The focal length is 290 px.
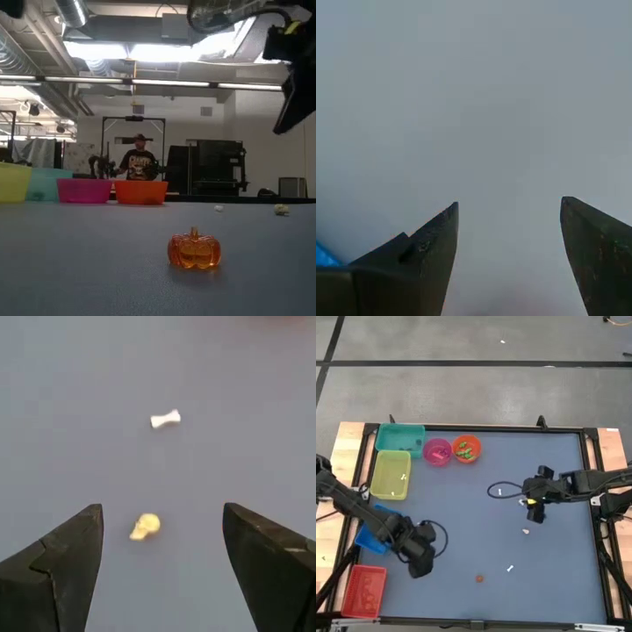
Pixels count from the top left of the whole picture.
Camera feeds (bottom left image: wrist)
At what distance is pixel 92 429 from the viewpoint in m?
0.22

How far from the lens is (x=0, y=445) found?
20.6cm

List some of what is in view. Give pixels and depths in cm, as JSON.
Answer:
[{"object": "yellowish skull", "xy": [145, 526], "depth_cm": 20.8}, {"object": "white bone", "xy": [165, 421], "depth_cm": 23.5}]

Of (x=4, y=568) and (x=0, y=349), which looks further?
(x=0, y=349)

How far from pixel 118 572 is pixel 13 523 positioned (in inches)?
3.32

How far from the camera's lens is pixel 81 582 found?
0.251 feet

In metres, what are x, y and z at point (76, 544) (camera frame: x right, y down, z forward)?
(-0.021, 0.018, 0.073)

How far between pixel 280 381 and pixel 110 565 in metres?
0.22

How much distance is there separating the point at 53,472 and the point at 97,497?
0.128 feet

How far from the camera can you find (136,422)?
0.23m

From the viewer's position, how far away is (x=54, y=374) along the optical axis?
22.5cm

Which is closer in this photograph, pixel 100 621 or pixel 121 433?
pixel 100 621

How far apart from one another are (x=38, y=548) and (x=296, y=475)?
0.24 metres

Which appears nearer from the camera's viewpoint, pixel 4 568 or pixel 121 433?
pixel 4 568

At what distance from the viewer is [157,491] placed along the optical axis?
0.23m

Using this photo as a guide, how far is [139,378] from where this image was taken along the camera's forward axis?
24.0cm

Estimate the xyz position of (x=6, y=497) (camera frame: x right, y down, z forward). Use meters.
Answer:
(-0.111, 0.018, 0.200)

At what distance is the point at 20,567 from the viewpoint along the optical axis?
0.06m
